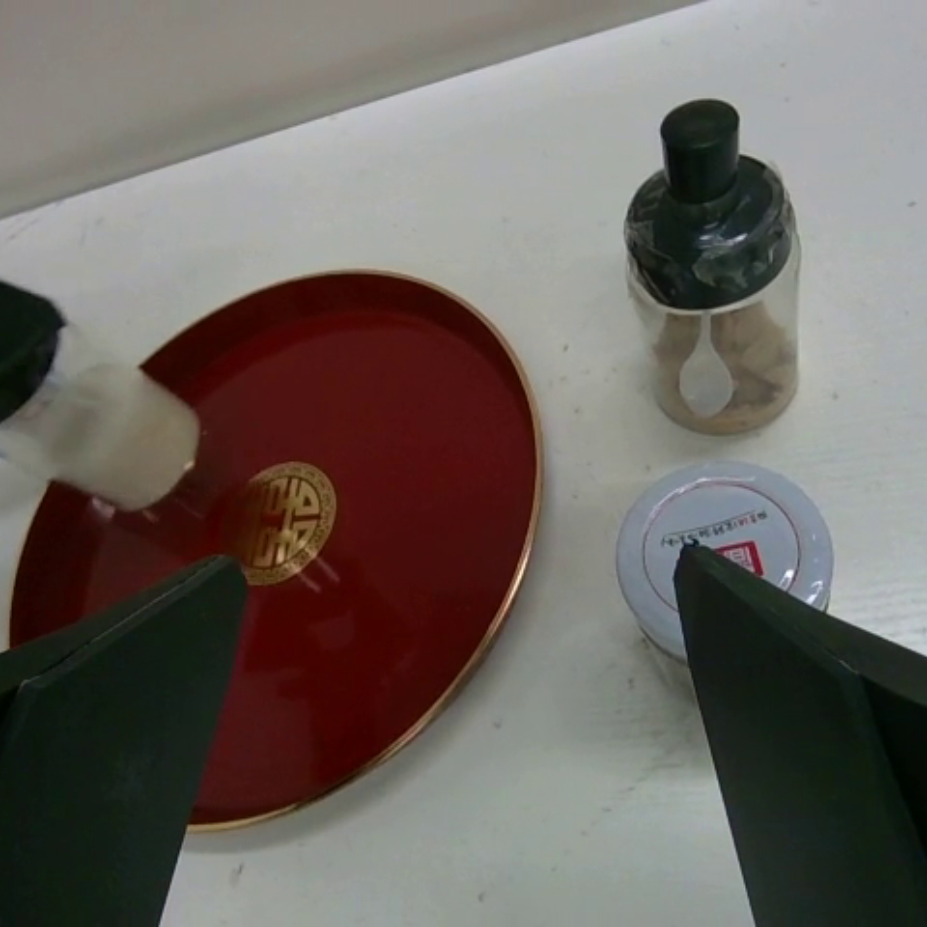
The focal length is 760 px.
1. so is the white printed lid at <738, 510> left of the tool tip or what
Nope.
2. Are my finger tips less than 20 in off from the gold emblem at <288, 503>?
Yep.
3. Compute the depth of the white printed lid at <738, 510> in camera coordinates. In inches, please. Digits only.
8.8
